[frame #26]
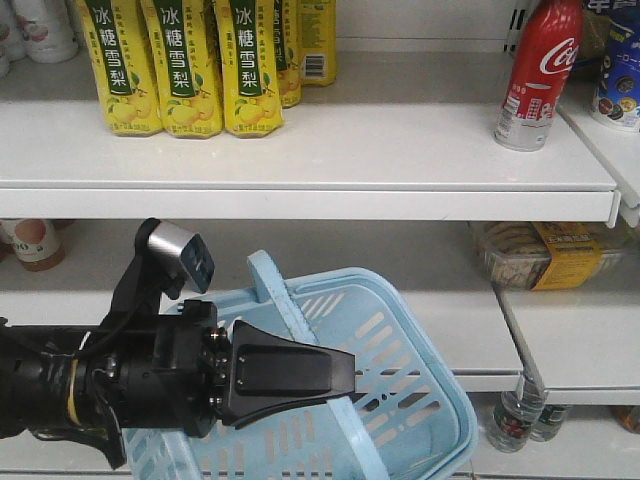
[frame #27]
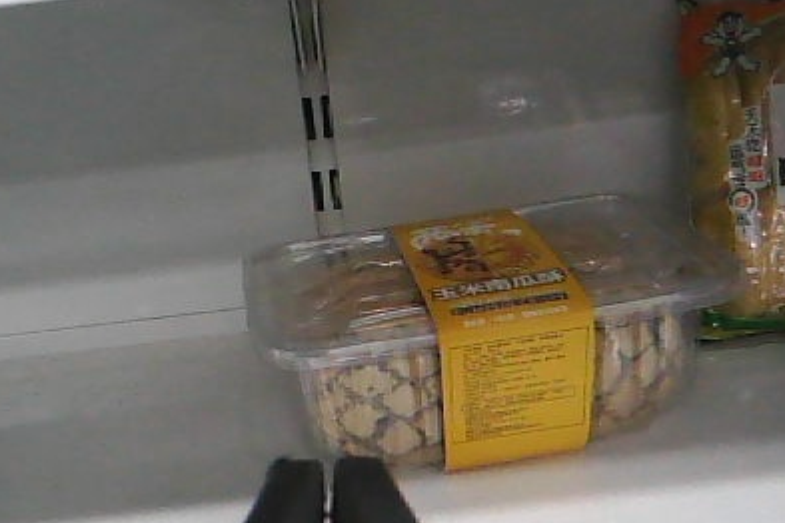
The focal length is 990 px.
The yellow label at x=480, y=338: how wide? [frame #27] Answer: Around 7.4 cm
